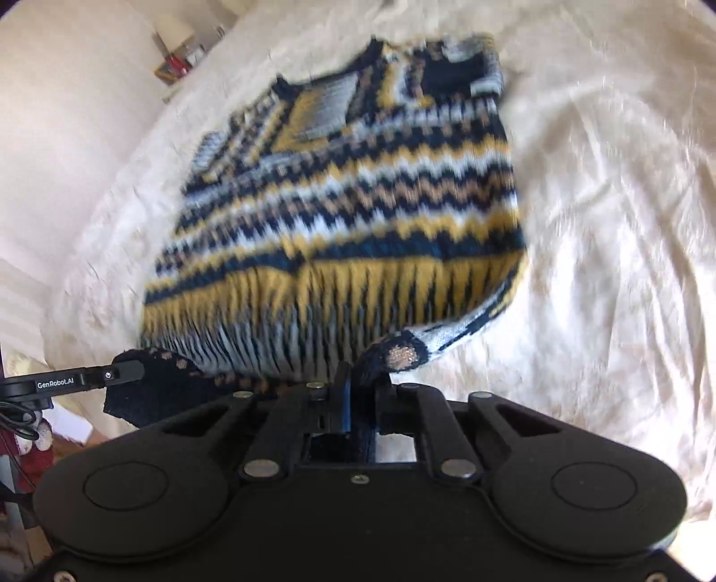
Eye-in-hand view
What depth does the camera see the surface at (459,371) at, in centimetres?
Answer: The depth is 18 centimetres.
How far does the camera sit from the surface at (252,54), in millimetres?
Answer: It's about 641 millimetres away.
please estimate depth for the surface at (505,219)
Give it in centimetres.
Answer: 19 centimetres or so.
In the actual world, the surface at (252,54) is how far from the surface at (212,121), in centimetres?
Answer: It comes to 31 centimetres.
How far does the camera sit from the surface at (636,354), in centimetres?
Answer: Roughly 14 centimetres from the viewpoint.
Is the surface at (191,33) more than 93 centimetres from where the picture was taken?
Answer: yes
